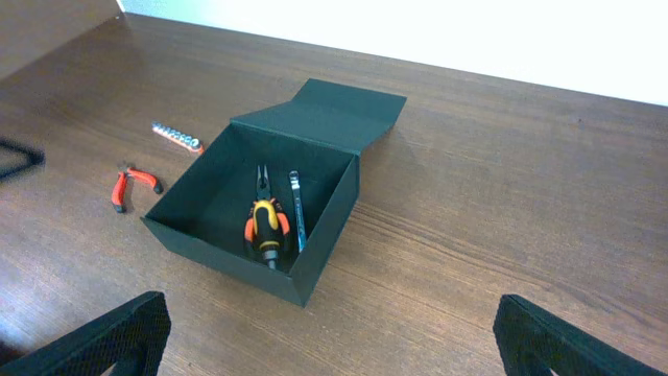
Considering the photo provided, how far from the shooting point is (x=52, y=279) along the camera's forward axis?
43.6cm

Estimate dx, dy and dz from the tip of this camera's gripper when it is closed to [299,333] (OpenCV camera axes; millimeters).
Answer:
(-35, 127, 278)

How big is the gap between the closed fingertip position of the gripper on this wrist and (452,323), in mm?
325

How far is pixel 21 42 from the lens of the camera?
79.9cm

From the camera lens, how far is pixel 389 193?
48.8 centimetres

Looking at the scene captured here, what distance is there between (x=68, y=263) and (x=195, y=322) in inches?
8.36

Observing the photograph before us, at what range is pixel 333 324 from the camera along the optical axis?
37.7cm

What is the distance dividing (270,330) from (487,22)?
0.614 m

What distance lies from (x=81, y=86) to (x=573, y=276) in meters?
0.953

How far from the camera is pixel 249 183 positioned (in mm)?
515

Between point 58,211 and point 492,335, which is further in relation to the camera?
point 58,211

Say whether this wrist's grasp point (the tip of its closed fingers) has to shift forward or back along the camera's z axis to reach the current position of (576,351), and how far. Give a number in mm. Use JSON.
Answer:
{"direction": "back", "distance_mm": 30}

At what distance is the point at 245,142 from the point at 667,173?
60.8 cm

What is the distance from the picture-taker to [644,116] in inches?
21.85

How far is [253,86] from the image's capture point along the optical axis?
2.260ft

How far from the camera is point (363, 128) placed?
0.532 metres

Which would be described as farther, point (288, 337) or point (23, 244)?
point (23, 244)

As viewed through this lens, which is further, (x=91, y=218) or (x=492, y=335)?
(x=91, y=218)

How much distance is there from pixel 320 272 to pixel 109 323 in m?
0.352

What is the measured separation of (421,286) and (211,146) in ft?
1.070

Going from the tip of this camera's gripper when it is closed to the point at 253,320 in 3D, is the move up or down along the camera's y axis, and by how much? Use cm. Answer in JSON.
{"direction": "down", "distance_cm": 11.7}

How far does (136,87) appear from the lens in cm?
71.6

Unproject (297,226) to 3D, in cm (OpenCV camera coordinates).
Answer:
(-4.3, 5.2, 44.6)

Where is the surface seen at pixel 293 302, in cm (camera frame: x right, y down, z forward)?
(-4.3, 13.2, 38.8)

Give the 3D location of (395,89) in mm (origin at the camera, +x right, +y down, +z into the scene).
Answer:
(123, -187, 649)

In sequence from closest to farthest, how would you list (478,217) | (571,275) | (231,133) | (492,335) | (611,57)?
1. (492,335)
2. (571,275)
3. (478,217)
4. (231,133)
5. (611,57)

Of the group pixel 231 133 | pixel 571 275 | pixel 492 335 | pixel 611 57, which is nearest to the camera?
pixel 492 335
